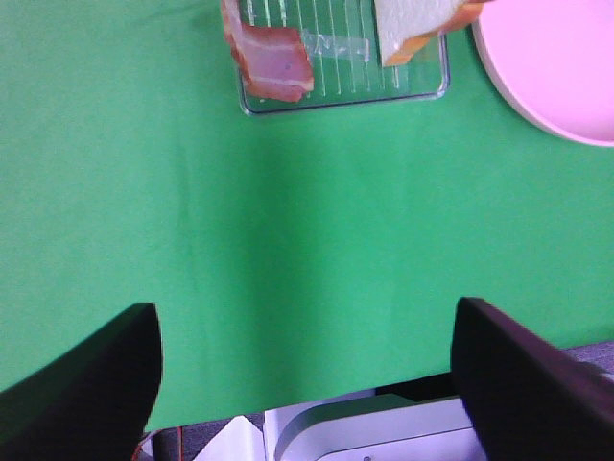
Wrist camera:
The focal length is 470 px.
Q: Please say distance from gripper finger tip until the bacon located at (271,58).
(A) 247 millimeters (B) 444 millimeters
A: A
Q: Should the arm shift up or down, in the image from its camera, to be aimed at the pink plate located at (547,50)?
(A) up (B) down
A: A
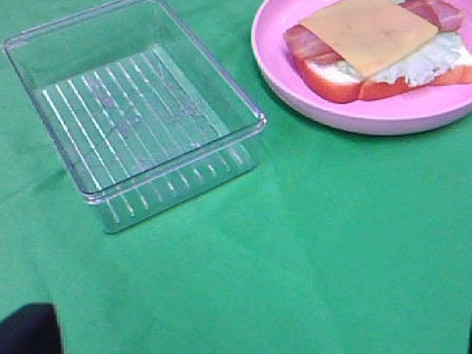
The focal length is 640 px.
Q: Please say distance from gripper finger tip until the sandwich located at (376,44).
(A) 205 millimeters (B) 875 millimeters (C) 424 millimeters
A: C
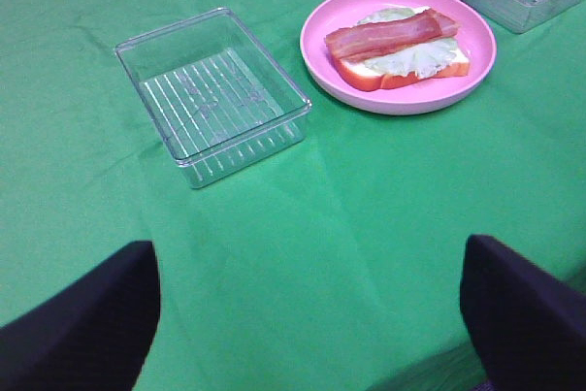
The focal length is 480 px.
Q: Please say distance from gripper finger tip until the bacon located at (359,43).
(A) 425 millimeters (B) 650 millimeters
A: A
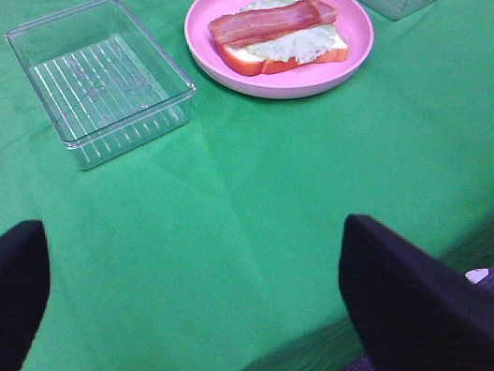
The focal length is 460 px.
Q: Please say distance from gripper finger tip until the bacon located at (241,29).
(A) 1375 millimeters (B) 764 millimeters (C) 424 millimeters
A: C
